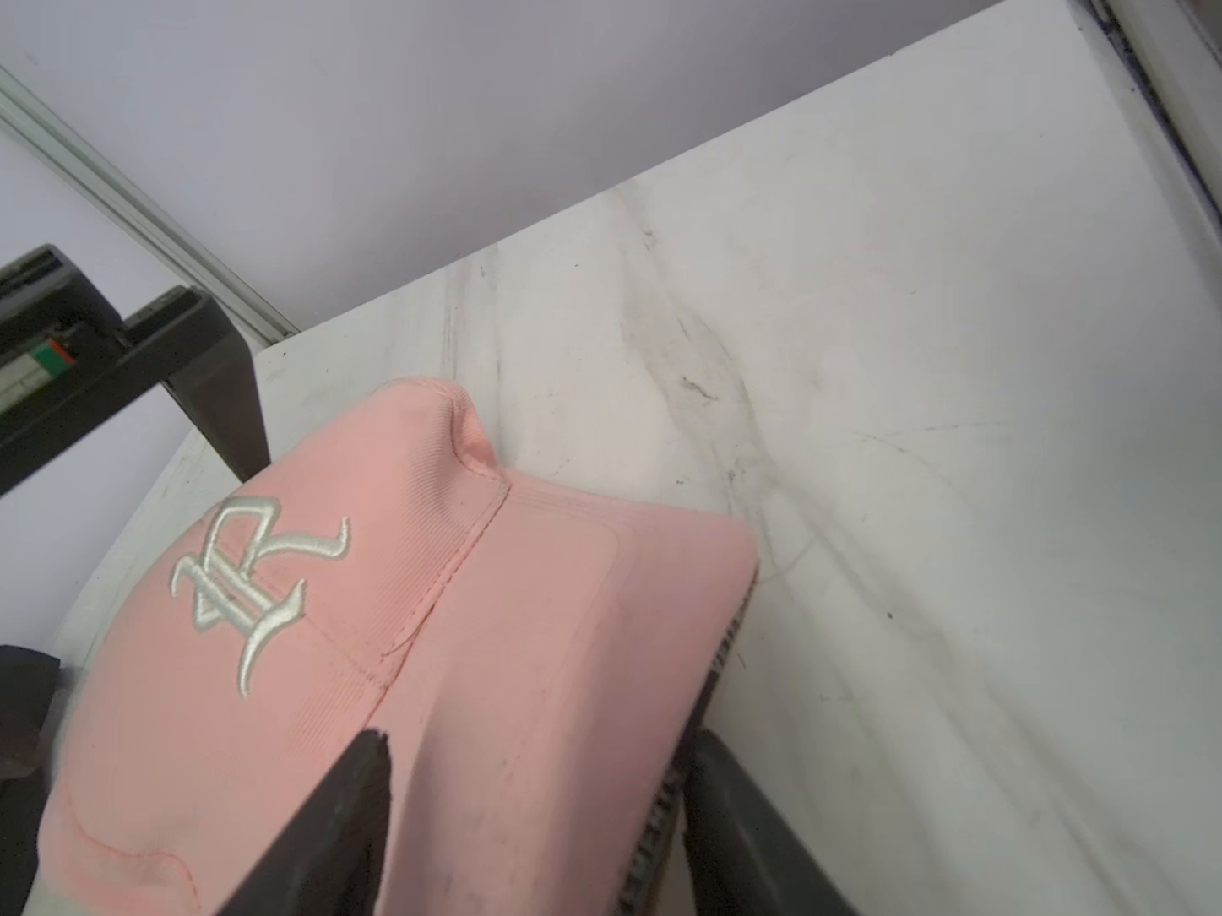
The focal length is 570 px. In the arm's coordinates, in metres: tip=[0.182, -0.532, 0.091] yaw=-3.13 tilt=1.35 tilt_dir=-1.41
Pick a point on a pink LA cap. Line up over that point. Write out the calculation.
Pink LA cap: pixel (466, 607)
Spot straight below the gripper: (711, 863)
Offset right in the picture ~ -0.044 m
Offset up in the picture ~ 0.057 m
Picture right, in the arm's axes = (cos(yaw), sin(yaw)) = (cos(-3.13), sin(-3.13)) = (-1.000, -0.012)
Picture up, in the arm's axes = (-sin(yaw), cos(yaw)) = (0.012, -1.000)
Move = offset right * picture right + offset up * picture up = -0.044 * (-1.000, -0.012) + 0.057 * (0.012, -1.000) = (0.045, -0.056) m
New position = tip + move = (0.182, -0.532) + (0.045, -0.056) = (0.227, -0.588) m
Length of the move = sqrt(0.045**2 + (-0.056)**2) = 0.072 m
Lined up already (within 0.02 m)? 0.072 >= 0.02, so no
